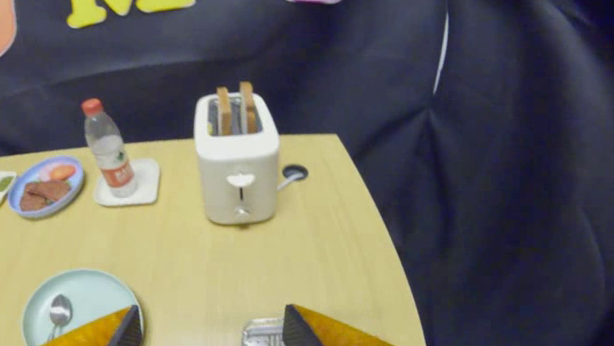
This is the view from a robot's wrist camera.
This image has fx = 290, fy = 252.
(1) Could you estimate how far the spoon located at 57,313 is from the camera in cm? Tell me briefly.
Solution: Maybe 24.2 cm.
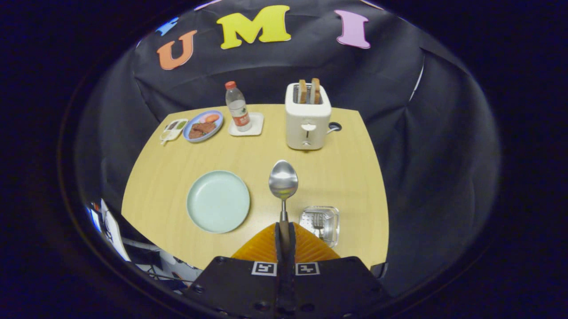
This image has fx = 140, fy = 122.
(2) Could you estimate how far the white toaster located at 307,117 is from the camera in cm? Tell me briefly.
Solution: Maybe 33.7 cm.
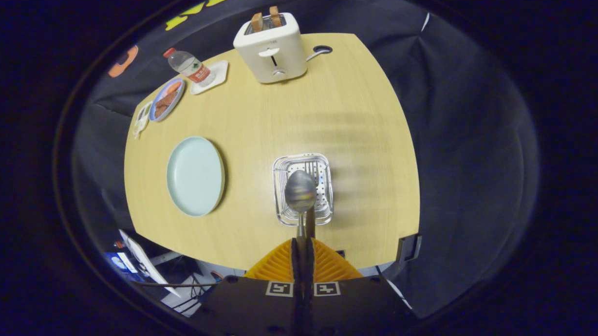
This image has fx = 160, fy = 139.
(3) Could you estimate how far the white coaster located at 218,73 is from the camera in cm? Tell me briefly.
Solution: Maybe 35.4 cm.
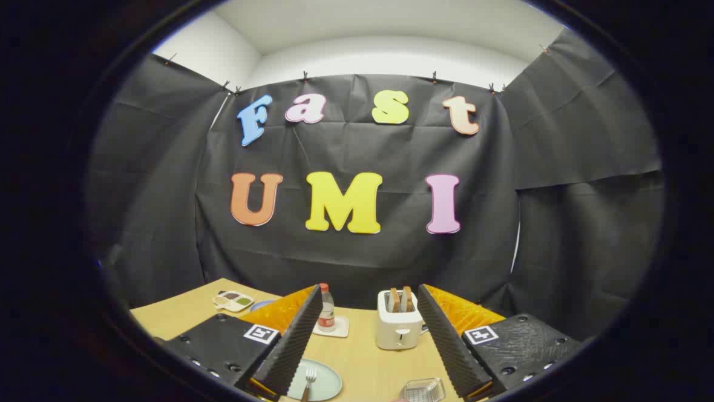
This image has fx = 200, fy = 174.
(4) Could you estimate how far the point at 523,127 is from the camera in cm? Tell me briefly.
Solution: Maybe 60.4 cm.
